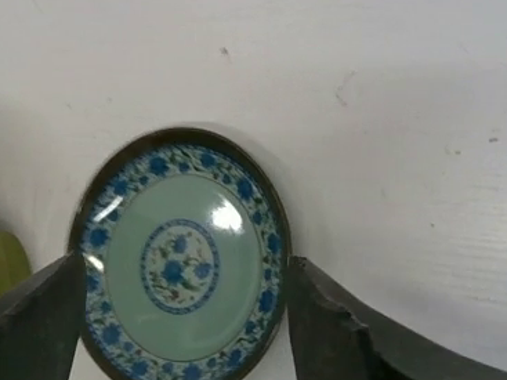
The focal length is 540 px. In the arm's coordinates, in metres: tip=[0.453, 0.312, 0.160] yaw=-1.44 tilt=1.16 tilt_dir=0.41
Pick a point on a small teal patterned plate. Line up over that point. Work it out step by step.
Small teal patterned plate: at (181, 232)
Where the gripper would land: (344, 290)
Offset right in the picture ≈ -0.091 m
Offset up in the picture ≈ 0.034 m
Picture right, in the arm's axes = (cos(yaw), sin(yaw)) = (cos(-1.44), sin(-1.44)) = (0.130, -0.991)
Picture up, in the arm's axes = (-sin(yaw), cos(yaw)) = (0.991, 0.130)
Move = offset right · picture right + offset up · picture up = -0.091 · (0.130, -0.991) + 0.034 · (0.991, 0.130) = (0.022, 0.095) m
New position = tip + move = (0.453, 0.312) + (0.022, 0.095) = (0.475, 0.407) m
Distance to move = √(0.022² + 0.095²) = 0.098 m
Lined up to begin with (within 0.02 m)? 0.098 ≥ 0.02, so no
